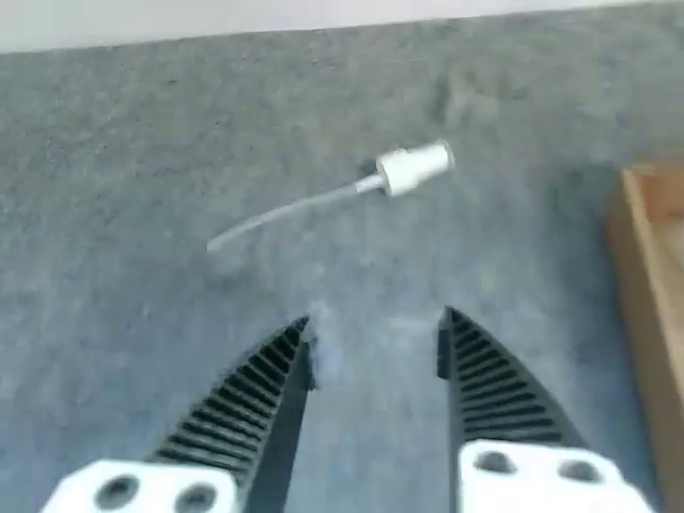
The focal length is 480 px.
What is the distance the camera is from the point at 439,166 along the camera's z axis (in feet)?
0.920

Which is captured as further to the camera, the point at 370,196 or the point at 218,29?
the point at 218,29

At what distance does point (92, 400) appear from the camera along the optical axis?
0.847ft

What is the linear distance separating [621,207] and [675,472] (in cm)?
11.3

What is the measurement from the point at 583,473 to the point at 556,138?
0.782ft

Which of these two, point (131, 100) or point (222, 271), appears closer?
point (222, 271)

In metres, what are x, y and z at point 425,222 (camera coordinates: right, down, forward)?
(0.047, -0.019, 0.268)

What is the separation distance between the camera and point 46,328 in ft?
0.915

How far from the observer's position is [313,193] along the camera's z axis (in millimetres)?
287

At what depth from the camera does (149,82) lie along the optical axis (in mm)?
344

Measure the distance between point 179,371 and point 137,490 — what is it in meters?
0.192

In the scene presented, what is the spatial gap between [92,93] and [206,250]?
0.165 meters

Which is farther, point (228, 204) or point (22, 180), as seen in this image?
point (22, 180)

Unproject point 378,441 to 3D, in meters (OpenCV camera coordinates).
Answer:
(0.017, 0.087, 0.228)

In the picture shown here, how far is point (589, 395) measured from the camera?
0.725ft

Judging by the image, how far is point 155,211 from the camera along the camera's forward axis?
299mm

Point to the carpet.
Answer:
(128, 139)

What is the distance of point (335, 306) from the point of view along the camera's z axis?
257 millimetres
